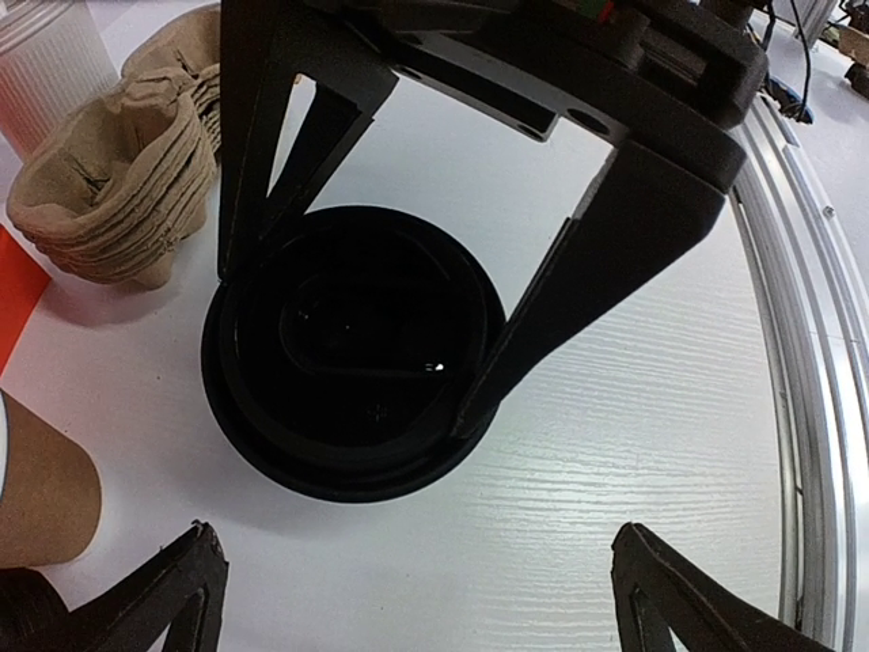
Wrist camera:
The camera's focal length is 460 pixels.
**Question:** what sideways move puts the gripper in line with the brown paper cup at 49,499 in cm?
**Answer:** 14.8 left

**Question:** Along the approach vector, what's the offset from the TCP to the brown paper cup at 49,499 in cm?
**Answer:** 2.7

